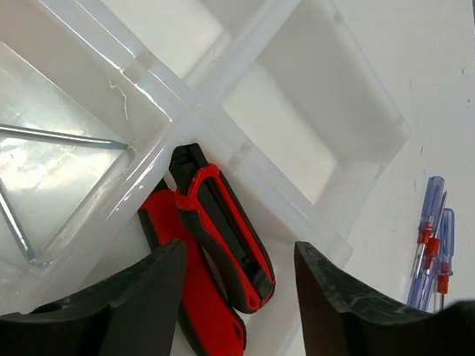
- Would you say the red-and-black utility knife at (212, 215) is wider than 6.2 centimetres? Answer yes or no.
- No.
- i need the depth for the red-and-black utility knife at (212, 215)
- About 18.3 centimetres.
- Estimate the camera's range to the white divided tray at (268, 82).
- About 28.1 centimetres.
